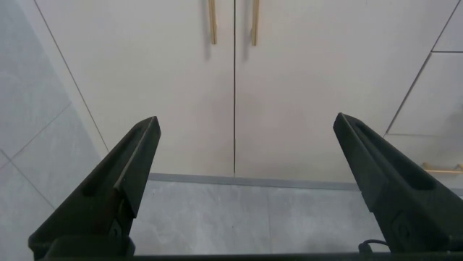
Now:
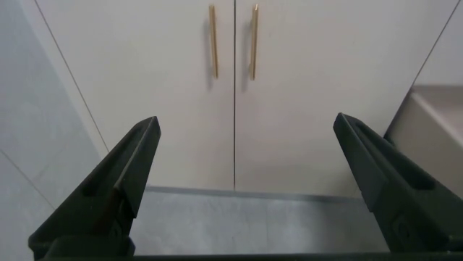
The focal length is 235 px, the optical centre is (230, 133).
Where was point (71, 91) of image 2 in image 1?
[58, 64]
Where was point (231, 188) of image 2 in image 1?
[231, 175]
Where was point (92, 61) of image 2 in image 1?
[79, 28]
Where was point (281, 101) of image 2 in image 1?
[285, 73]
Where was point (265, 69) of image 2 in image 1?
[268, 34]
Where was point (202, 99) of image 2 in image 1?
[199, 71]
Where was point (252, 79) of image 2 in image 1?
[254, 45]
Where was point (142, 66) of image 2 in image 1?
[134, 33]
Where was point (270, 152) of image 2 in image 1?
[272, 133]
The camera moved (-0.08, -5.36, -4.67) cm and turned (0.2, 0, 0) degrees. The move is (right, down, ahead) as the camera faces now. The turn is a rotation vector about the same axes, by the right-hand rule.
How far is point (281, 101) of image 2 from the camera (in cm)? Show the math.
Match in image 1: (285, 73)
Lens distortion: small
Without the rotation = (285, 73) rotated by (-0.2, 0, 0) degrees = (285, 74)
Shift in y = 74 - 101 = -27 px
Pixels from centre = 74 - 133 = -59 px
Depth = (focal length * move down - pixels from centre * move ahead) / shift = (235 * (-5.36) - (-59) * (-4.67)) / (-27) = (-1259.6 - 275.53) / (-27) = -1535.13 / (-27) = 56.9 cm
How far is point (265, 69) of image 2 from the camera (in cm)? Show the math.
Match in image 1: (268, 34)
Lens distortion: small
Without the rotation = (268, 34) rotated by (-0.2, 0, 0) degrees = (268, 35)
Shift in y = 35 - 69 = -34 px
Pixels from centre = 35 - 133 = -98 px
Depth = (focal length * move down - pixels from centre * move ahead) / shift = (235 * (-5.36) - (-98) * (-4.67)) / (-34) = (-1259.6 - 457.66) / (-34) = -1717.26 / (-34) = 50.5 cm
